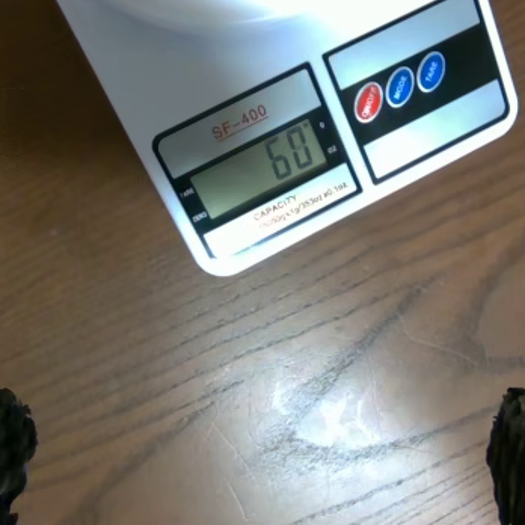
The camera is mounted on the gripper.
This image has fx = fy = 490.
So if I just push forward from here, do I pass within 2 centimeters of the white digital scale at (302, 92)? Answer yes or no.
no
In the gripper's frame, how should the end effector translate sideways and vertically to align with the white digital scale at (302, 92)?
1.3 centimeters to the right / 4.5 centimeters up
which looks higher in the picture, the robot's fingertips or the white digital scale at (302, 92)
the white digital scale at (302, 92)
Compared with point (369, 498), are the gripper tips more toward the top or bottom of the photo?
top
